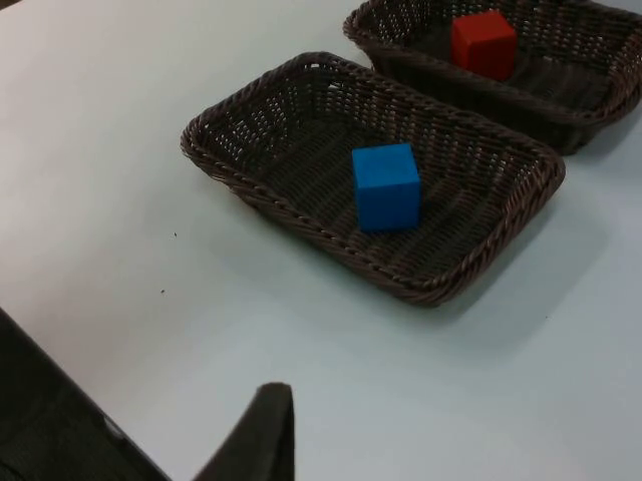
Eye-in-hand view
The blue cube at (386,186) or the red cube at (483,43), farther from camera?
red cube
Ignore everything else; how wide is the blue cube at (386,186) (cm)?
5.2
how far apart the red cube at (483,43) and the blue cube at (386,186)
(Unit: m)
0.221
